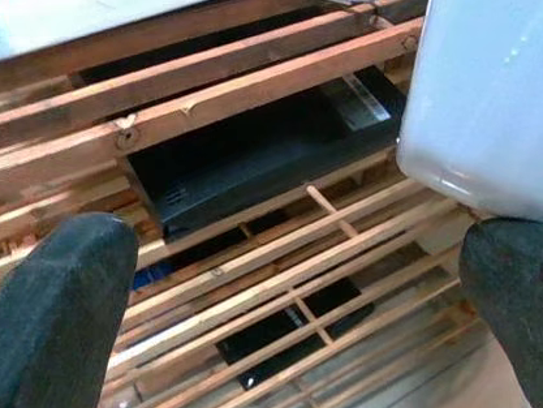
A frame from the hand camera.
Q1. Please tell me the depth of the wooden rack @ (179, 116) as seen from the camera. Give it in m.
A1. 0.230

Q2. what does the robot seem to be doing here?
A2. it seems to be handling a whitish plastic object near a wooden slatted rack.

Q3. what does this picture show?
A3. a gripper's two dark fingers in front of wooden slats, with black box-like objects among them and a translucent white object at the upper right.

Q4. Check which of the spot at pixel (33, 301) and the spot at pixel (31, 174) is farther from the camera.
A4. spot at pixel (31, 174)

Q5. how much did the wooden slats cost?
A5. can't tell from the photo

